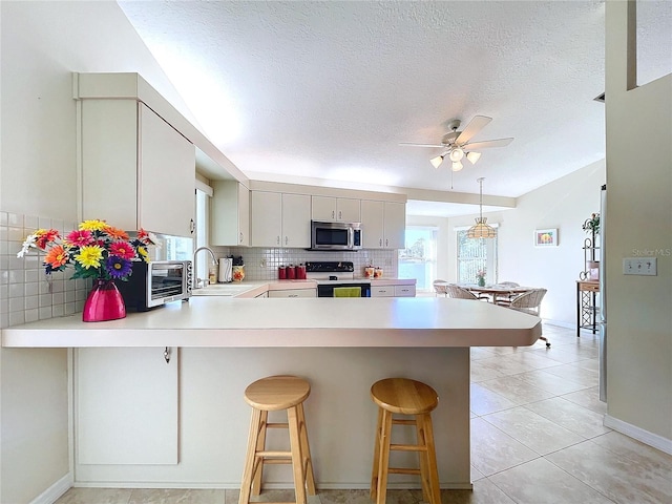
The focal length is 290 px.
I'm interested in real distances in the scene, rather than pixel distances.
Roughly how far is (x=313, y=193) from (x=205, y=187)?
4.92ft

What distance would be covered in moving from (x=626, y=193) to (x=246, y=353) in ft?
8.67

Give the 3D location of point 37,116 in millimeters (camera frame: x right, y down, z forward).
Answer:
(-1328, -605, 1275)

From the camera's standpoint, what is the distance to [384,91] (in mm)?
2621

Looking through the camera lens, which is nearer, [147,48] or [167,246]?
[147,48]

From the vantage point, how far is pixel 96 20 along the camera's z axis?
1.60m

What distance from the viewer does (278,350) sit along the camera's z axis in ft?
4.88

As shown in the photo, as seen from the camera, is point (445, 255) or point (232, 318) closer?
point (232, 318)

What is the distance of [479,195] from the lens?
5691mm

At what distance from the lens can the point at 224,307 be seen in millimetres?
1560

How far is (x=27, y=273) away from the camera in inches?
49.0

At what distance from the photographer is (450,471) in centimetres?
151

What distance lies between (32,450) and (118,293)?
0.80 meters

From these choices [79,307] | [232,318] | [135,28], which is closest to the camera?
[232,318]

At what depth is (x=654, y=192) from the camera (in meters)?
1.82

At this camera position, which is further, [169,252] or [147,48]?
[169,252]

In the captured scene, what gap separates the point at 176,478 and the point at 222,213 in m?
2.48

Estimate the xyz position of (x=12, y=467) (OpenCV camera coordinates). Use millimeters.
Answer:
(-1349, 899, 1194)

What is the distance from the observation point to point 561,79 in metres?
2.68

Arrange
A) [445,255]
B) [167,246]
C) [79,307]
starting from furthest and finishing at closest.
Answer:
[445,255]
[167,246]
[79,307]

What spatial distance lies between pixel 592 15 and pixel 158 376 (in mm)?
3617

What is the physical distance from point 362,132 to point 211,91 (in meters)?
1.62

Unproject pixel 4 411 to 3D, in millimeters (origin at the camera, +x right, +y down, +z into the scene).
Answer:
(-1348, 647, 1167)
